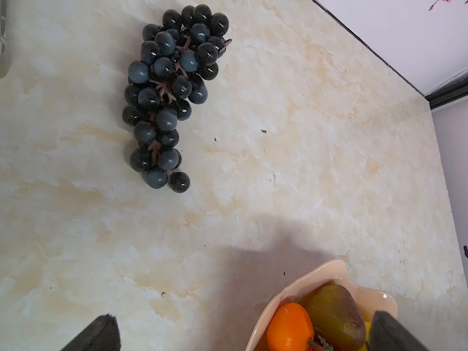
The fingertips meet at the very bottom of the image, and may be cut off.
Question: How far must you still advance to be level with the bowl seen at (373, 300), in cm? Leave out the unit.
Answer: 14.9

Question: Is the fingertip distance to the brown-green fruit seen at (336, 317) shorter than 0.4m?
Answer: yep

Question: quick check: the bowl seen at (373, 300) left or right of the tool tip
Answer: right

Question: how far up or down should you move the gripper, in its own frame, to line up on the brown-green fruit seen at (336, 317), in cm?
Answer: down by 13.1

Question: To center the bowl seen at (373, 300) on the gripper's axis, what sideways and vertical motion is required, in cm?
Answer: right by 14.3, down by 16.5

